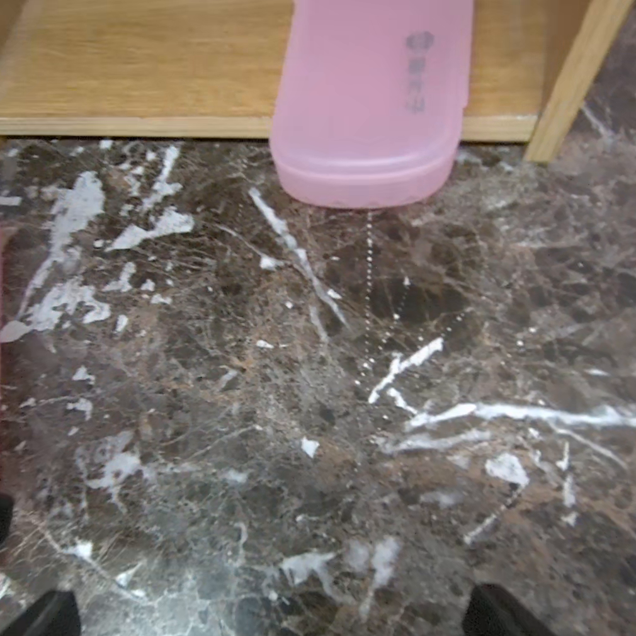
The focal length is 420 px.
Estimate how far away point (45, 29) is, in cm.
25.9
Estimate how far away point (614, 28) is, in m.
0.134
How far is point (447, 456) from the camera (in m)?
0.161
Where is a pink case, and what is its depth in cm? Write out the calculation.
Location: (375, 77)
Edges: (278, 94), (465, 104)
Apparent size = sqrt((465 - 278)^2 + (104 - 94)^2) = 187 px
True size ≈ 7.4 cm
Distance from the camera = focal length * true size / apparent size = 420 * 7.4 / 187 = 16.6 cm
